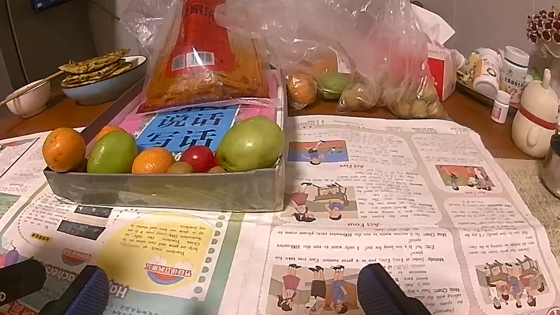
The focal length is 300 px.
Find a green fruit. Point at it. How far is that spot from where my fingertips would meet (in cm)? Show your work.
Where the fingertips would meet: pixel (237, 262), depth ≈ 12.9 cm
Green fruit: pixel (253, 143), depth ≈ 20.5 cm
Forward = object depth − fingertip depth = 20.5 − 12.9 = 7.6 cm
Right of the fingertips ≈ 1.1 cm
Down from the fingertips ≈ -6.1 cm
Straight-line distance = √(forward² + right² + down²) = √(7.6² + 1.1² + (-6.1)²) = 9.8 cm
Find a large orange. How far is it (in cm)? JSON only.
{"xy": [152, 160], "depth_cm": 24.5}
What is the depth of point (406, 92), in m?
0.320
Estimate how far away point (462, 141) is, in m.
0.288
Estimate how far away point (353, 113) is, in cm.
36.4
